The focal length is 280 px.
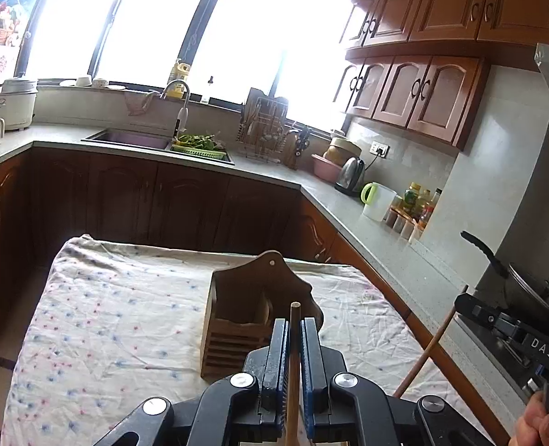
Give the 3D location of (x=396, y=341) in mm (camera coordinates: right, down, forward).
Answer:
(276, 264, 555)

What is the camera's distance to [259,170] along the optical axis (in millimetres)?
1456

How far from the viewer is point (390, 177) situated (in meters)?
1.618

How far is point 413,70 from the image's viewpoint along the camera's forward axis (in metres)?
1.144

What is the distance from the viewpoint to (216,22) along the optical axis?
1605 mm

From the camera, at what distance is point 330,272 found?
76.2 cm

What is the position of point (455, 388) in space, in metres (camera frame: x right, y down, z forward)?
(0.405, 0.361, 0.455)

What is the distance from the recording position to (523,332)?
0.419 ft

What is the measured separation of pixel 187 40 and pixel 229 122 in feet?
2.332

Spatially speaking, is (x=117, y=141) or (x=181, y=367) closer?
(x=181, y=367)

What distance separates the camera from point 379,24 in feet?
4.105

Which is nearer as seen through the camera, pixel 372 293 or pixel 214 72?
pixel 372 293

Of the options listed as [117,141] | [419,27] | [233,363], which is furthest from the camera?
[117,141]

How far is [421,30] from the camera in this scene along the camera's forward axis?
0.944 metres

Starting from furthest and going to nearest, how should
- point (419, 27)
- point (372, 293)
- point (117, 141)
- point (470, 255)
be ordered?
point (117, 141) → point (419, 27) → point (470, 255) → point (372, 293)

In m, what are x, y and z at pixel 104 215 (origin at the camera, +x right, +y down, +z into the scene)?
(-0.861, -0.060, 1.247)

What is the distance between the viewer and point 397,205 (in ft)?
4.324

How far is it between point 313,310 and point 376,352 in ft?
0.794

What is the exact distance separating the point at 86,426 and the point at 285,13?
92.01 inches

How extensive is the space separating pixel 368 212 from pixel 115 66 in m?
1.923

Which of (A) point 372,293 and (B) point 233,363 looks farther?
(A) point 372,293

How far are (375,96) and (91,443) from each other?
5.665 feet

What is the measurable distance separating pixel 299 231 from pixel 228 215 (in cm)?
36.8
